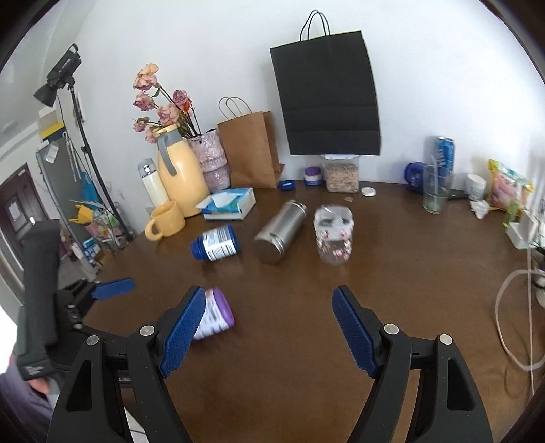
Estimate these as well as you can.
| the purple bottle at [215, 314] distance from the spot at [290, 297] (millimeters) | 125 |
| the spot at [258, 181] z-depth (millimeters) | 714 |
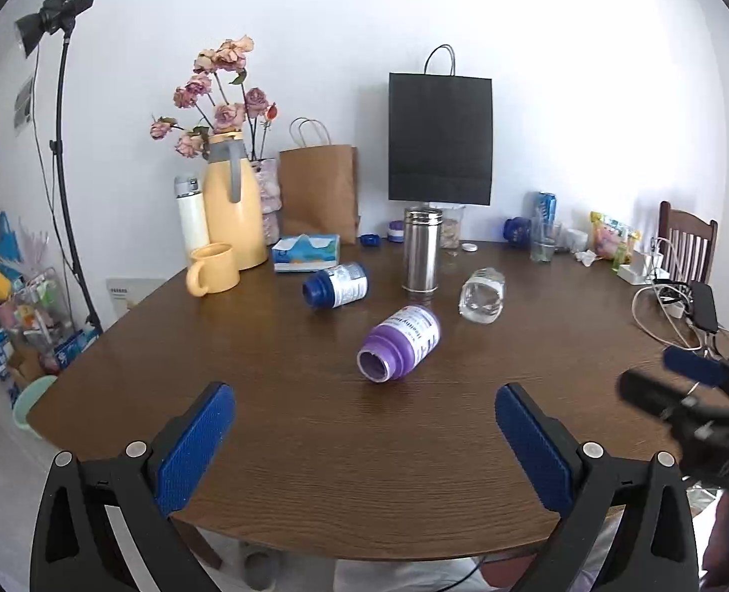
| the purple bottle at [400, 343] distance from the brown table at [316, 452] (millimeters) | 139 |
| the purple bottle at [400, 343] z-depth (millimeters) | 317 |
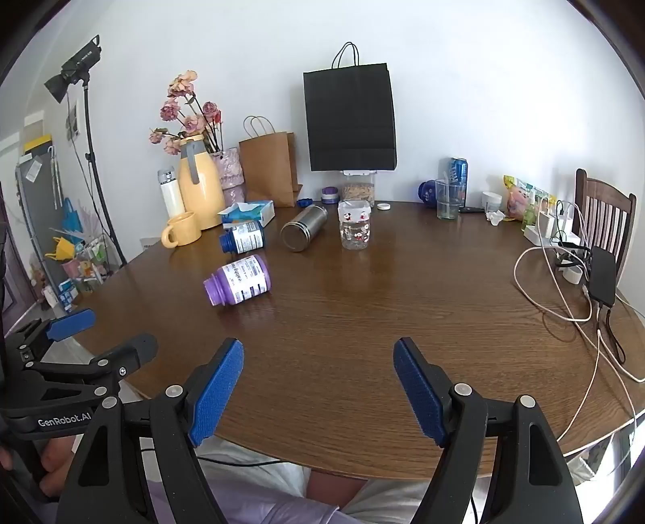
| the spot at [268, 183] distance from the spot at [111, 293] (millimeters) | 615 |
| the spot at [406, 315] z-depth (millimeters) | 329 |
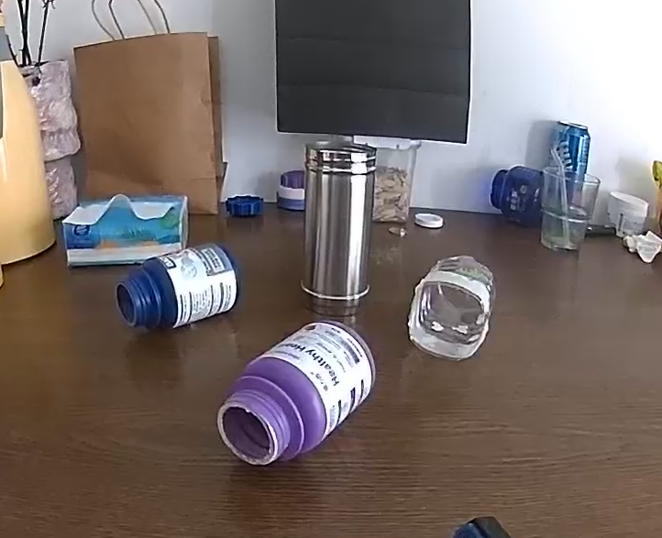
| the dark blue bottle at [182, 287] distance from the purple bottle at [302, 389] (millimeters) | 176 |
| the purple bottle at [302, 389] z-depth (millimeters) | 308 |
